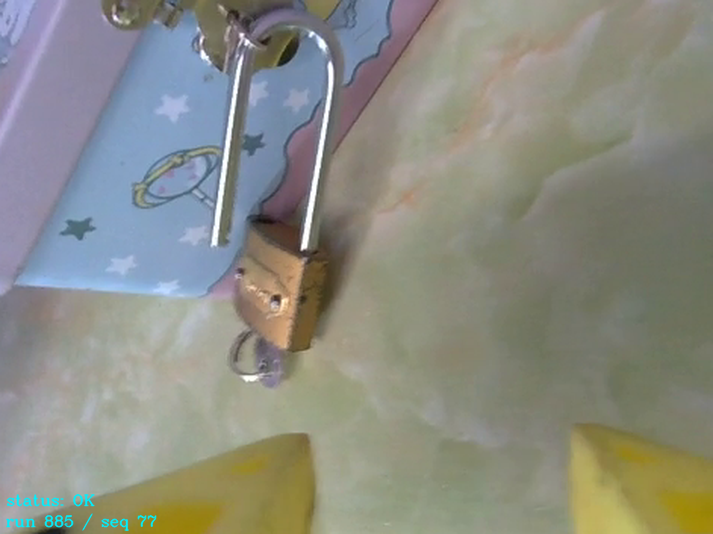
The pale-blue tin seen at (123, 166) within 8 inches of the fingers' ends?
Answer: yes
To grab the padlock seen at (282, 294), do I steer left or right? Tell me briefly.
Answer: Left, as far as I can tell.
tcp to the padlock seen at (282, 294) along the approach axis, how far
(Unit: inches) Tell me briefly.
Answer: Approx. 2.3 inches.
